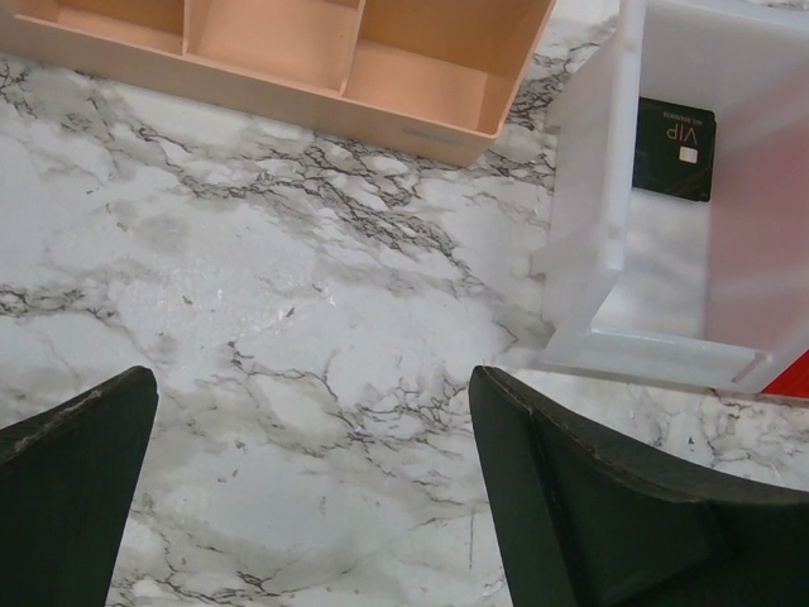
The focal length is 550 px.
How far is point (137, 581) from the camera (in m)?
0.28
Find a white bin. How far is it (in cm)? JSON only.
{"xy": [699, 290], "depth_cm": 31.9}
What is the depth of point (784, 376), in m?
0.28
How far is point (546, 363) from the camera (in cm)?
30.9
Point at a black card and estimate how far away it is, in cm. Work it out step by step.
Location: (676, 127)
Endpoints: (671, 195), (678, 104)
Span in pixels = sqrt((678 - 671)^2 + (195 - 104)^2) = 91 px
Actual span ≈ 5.7 cm
Depth = focal length * actual span / span in pixels = 550 * 5.7 / 91 = 34.5 cm
